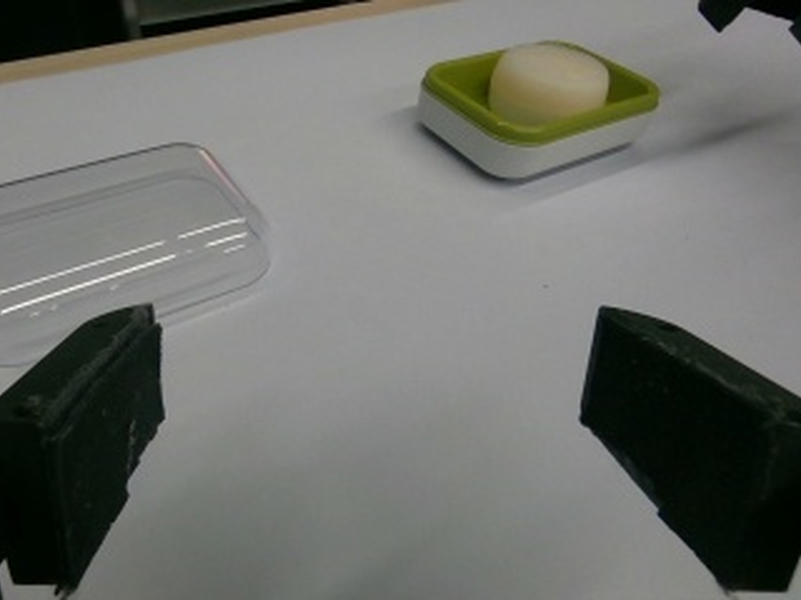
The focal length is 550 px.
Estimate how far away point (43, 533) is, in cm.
6.6
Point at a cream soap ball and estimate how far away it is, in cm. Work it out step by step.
Location: (549, 78)
Edge pixels: (491, 83), (607, 83)
Apparent size = 607 - 491 = 116 px
True size ≈ 6.5 cm
Depth = focal length * true size / apparent size = 550 * 6.5 / 116 = 30.8 cm
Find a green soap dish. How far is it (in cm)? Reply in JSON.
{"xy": [514, 151], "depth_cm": 29.6}
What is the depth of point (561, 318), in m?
0.244
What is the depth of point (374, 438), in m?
0.200
